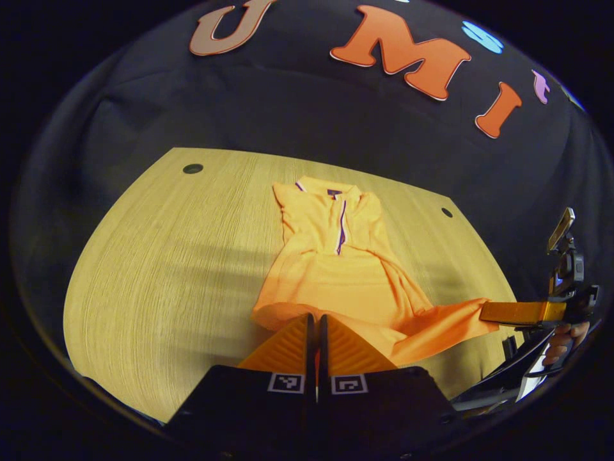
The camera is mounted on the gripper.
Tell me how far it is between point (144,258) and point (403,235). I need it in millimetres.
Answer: Approximately 550 millimetres.
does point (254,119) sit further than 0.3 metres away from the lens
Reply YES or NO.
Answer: YES
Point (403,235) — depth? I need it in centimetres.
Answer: I'd say 46.0 centimetres.
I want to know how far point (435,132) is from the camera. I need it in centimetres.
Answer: Looks like 49.3 centimetres.
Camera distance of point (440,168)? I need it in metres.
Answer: Roughly 0.618 metres from the viewpoint.
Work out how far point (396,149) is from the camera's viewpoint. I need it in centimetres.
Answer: Maybe 57.3 centimetres.
